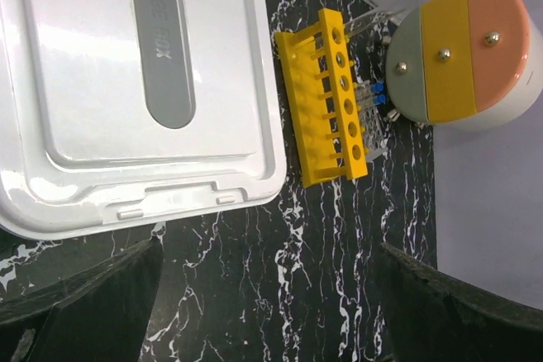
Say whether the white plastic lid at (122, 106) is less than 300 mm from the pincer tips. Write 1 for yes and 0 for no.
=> 1
